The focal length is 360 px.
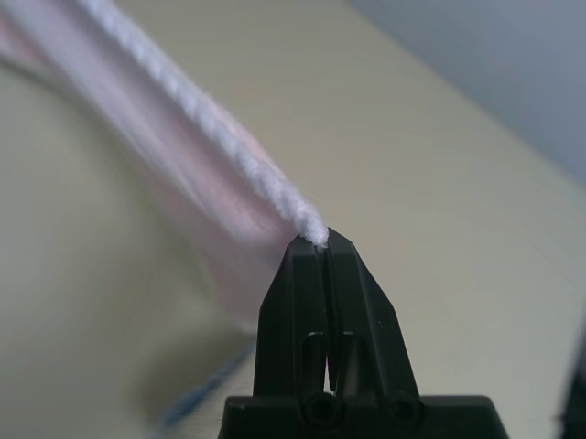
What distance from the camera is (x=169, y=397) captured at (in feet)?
0.974
